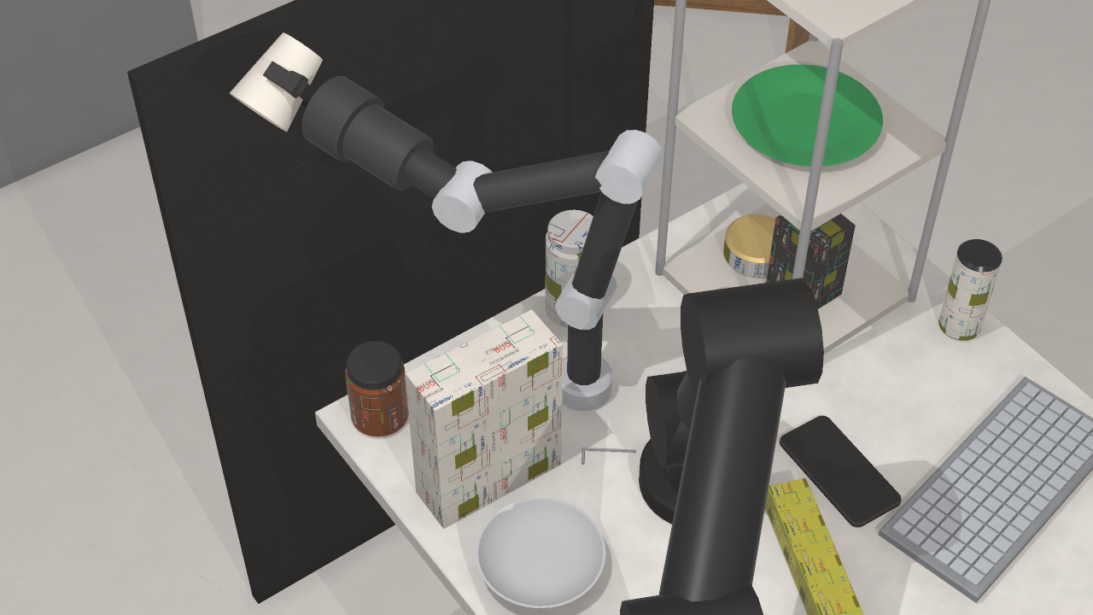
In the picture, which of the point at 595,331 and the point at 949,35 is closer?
the point at 595,331

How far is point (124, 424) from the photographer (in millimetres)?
3124

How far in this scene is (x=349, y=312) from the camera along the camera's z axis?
2522 millimetres

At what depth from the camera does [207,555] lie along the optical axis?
9.641ft

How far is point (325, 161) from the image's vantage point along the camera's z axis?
2284 millimetres

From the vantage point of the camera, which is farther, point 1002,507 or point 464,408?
point 1002,507

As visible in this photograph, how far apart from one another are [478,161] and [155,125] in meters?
0.56

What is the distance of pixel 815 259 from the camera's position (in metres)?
2.04

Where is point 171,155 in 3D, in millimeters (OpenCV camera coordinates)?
(-464, -187, 2108)

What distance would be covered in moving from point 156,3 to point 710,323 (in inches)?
86.97

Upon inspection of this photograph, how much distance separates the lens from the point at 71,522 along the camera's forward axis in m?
2.98

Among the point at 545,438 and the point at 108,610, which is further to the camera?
the point at 108,610

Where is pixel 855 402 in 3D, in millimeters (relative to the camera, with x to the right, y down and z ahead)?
(370, 114, 2046)

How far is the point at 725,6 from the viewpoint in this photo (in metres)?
3.90

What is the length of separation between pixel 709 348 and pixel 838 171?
442 millimetres

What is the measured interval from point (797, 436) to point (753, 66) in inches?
75.44

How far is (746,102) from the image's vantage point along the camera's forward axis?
1.97 metres
